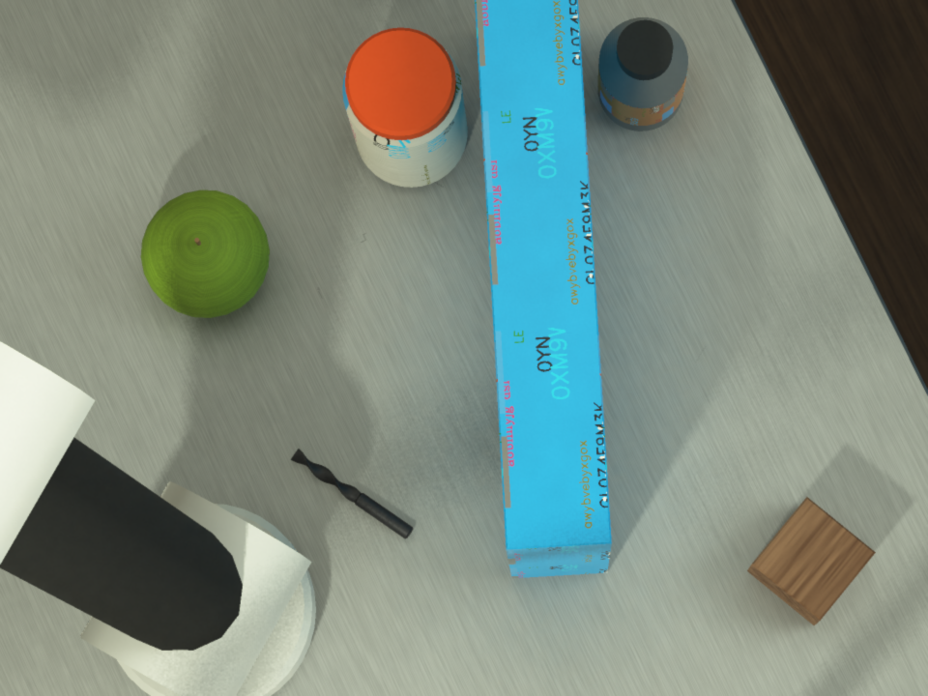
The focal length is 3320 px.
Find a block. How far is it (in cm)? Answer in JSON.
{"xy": [811, 561], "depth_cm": 177.2}
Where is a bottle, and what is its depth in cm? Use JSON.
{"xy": [642, 73], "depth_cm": 176.1}
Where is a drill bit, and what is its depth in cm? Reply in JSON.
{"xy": [356, 497], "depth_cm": 182.6}
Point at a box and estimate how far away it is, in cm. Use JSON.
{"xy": [543, 288], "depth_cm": 166.3}
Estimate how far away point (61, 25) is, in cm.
187.7
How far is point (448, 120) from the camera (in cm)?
174.6
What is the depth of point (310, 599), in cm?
179.3
